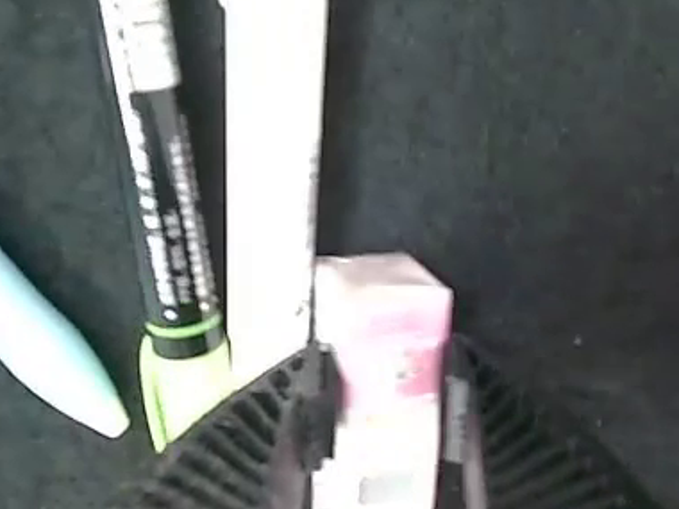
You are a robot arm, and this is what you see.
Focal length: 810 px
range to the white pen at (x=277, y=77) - 10.6cm.
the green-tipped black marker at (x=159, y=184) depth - 11.5cm.
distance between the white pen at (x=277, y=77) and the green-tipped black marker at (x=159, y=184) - 2.3cm.
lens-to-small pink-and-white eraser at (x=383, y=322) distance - 11.5cm.
